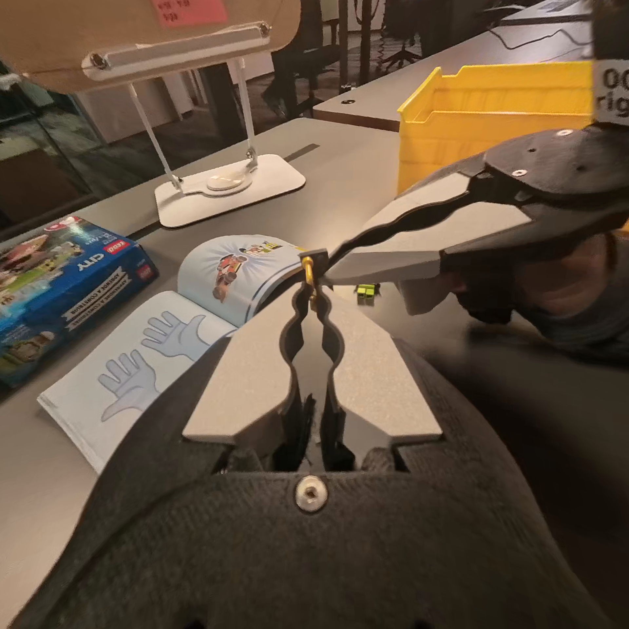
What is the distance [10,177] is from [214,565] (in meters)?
2.91

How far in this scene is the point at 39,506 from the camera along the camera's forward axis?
0.17 m

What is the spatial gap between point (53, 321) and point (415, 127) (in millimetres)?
397

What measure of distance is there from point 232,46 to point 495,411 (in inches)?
18.29

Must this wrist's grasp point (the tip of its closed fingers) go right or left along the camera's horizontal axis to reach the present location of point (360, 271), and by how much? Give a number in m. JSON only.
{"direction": "right", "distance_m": 0.025}

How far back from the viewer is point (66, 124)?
3.83 m

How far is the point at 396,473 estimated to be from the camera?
0.05 metres

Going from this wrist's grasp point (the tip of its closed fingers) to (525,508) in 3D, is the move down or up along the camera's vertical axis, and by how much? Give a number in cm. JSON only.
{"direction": "down", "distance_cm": 5.3}

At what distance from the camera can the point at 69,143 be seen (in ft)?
10.58

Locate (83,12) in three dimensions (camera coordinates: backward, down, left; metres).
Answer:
(-0.255, -0.292, 0.223)

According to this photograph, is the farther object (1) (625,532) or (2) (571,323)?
(2) (571,323)

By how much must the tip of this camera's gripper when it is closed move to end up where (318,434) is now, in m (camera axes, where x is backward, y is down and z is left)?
(-0.027, 0.096, -0.003)

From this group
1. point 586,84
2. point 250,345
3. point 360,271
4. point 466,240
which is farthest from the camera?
point 586,84

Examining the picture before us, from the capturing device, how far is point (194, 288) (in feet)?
0.85

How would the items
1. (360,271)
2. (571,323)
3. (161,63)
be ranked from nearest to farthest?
(360,271) → (571,323) → (161,63)

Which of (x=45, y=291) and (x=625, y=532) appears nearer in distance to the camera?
(x=625, y=532)

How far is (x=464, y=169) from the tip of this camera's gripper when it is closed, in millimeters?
117

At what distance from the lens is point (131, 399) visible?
0.20 meters

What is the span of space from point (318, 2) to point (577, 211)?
3.15 m

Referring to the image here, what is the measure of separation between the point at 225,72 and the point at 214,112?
1.116 feet

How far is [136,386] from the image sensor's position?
20.3cm

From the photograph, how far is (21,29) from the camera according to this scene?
0.787ft

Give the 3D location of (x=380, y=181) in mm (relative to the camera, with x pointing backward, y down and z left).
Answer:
(-399, -201, -99)

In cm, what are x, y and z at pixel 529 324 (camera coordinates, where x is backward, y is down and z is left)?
(-21.7, 0.8, -17.7)

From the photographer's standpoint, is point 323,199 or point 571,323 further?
point 323,199

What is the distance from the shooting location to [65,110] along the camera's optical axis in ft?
14.53

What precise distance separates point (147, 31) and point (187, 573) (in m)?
0.45
